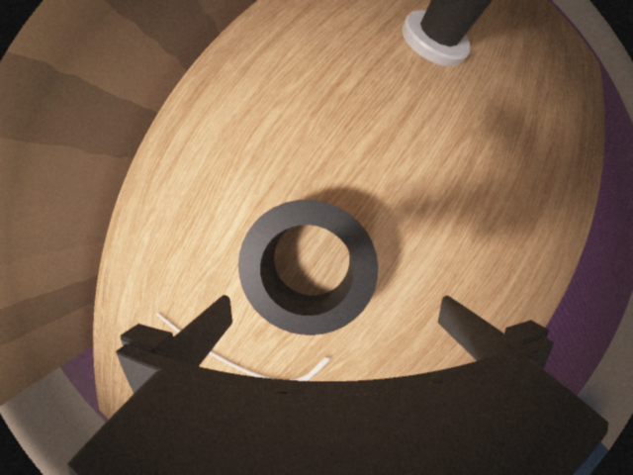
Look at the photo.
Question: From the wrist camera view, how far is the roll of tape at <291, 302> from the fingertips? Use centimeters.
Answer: Approximately 10.6 cm.

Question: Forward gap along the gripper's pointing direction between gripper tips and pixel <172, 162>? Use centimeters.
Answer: 12.7 cm along the approach axis.

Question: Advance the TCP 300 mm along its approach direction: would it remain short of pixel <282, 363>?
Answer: Nope.

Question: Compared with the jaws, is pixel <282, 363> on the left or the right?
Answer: My answer: left.

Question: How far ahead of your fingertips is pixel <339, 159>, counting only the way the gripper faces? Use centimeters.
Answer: I'd say 11.8 cm.

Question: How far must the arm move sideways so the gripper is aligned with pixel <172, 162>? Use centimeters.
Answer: For pixel <172, 162>: 18.6 cm left.

